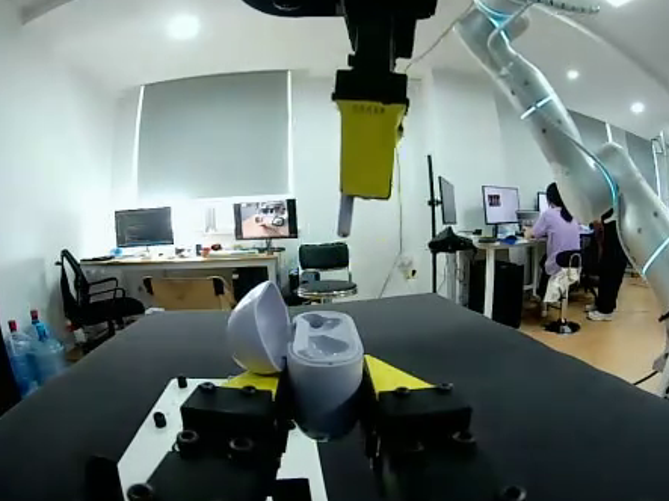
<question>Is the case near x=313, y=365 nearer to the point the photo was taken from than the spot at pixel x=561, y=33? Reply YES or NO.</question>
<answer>YES.</answer>
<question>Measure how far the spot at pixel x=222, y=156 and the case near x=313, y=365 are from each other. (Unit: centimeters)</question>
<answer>Approx. 296.1 centimeters.</answer>
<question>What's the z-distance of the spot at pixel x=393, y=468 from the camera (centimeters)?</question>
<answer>Approx. 6.3 centimeters.</answer>
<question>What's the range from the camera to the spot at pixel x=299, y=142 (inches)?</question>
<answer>Approx. 110.5 inches.</answer>
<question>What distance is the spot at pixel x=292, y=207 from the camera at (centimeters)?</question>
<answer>Approx. 262.5 centimeters.</answer>
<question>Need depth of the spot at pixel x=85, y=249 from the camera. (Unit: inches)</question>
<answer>Approx. 84.5 inches.</answer>
